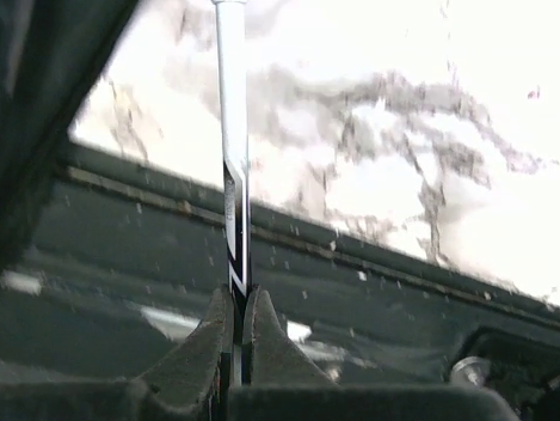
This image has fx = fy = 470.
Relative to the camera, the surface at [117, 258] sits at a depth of 25.8 cm.
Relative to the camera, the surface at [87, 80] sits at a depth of 21.8 cm.
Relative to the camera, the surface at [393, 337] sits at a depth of 31.0 cm.
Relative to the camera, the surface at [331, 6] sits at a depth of 22.1 cm.
